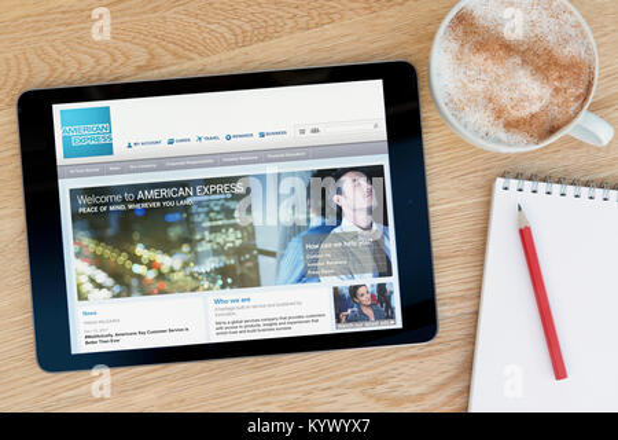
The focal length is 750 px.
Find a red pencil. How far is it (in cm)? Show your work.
Position in the image: (541, 297)
Edge pixels: (518, 204), (561, 380)
Span in the image = √((561 − 518)² + (380 − 204)²) = 181 px
True span ≈ 10.9 cm
Depth = focal length × true span / span in the image = 750 × 10.9 / 181 = 45.2 cm
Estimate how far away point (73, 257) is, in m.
0.45
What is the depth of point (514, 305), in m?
0.46
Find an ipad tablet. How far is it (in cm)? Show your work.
Position in the image: (228, 215)
Edge pixels: (30, 231), (426, 198)
Span in the image = √((426 − 30)² + (231 − 198)²) = 397 px
True span ≈ 23.9 cm
Depth = focal length × true span / span in the image = 750 × 23.9 / 397 = 45.2 cm
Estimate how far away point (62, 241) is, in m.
0.46
